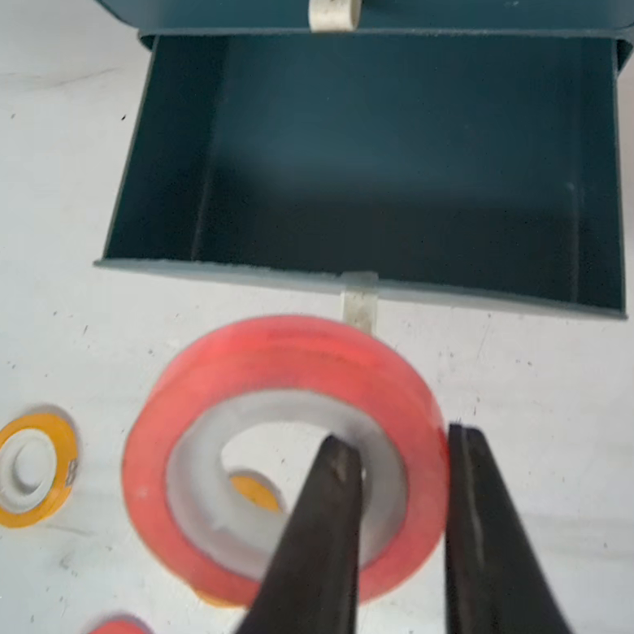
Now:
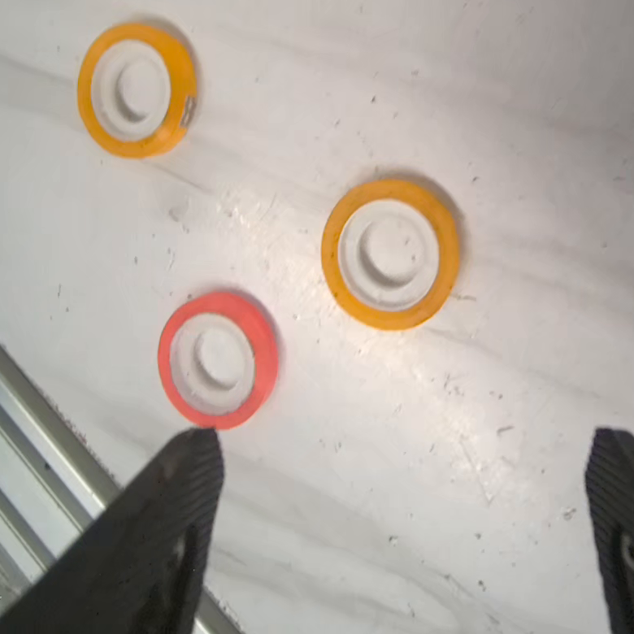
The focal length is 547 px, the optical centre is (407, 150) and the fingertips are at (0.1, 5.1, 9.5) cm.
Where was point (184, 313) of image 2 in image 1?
out of view
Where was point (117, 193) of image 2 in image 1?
[14, 560]
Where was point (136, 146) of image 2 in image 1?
[30, 514]
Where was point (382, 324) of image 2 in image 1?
[233, 601]
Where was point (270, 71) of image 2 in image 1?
[131, 422]
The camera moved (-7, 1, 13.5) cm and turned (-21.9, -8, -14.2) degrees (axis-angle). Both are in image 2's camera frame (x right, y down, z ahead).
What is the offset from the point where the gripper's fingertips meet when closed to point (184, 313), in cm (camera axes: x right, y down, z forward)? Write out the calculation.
Match in image 1: out of view, so can't triangulate
Depth by eye ≈ 23.0 cm
Right of the camera ≈ -9.3 cm
Down from the camera ≈ 6.4 cm
From the fingertips = (right, down, depth) − fingertips = (-9.3, 6.4, 23.0) − (0.1, 5.1, 9.5) = (-9.4, 1.3, 13.5) cm
Would closing now pinch that exact spot? no
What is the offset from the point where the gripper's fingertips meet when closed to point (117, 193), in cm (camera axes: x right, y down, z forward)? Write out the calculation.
Match in image 1: (14, 560)
Lens distortion: small, but non-square pixels can throw off triangulation
Depth by eye ≈ 24.4 cm
Right of the camera = (x − centre x) × depth ÷ focal length = (117 − 407) × 24.4 ÷ 547 = -12.9 cm
Down from the camera = (y − centre y) × depth ÷ focal length = (193 − 150) × 24.4 ÷ 547 = 1.9 cm
From the fingertips = (right, down, depth) − fingertips = (-12.9, 1.9, 24.4) − (0.1, 5.1, 9.5) = (-13.0, -3.2, 14.9) cm
Would closing now pinch that exact spot? no
